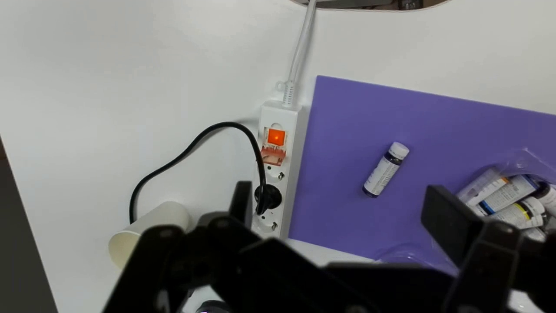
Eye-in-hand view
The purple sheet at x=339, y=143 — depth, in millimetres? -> Roughly 436 millimetres.
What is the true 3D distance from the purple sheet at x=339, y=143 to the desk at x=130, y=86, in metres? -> Roughly 0.31 metres.
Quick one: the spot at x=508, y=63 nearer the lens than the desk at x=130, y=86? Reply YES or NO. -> YES.
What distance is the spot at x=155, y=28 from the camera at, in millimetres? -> Roughly 425 millimetres.
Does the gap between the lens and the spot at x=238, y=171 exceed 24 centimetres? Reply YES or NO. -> YES.
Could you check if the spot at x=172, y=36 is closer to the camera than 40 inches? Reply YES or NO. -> YES.
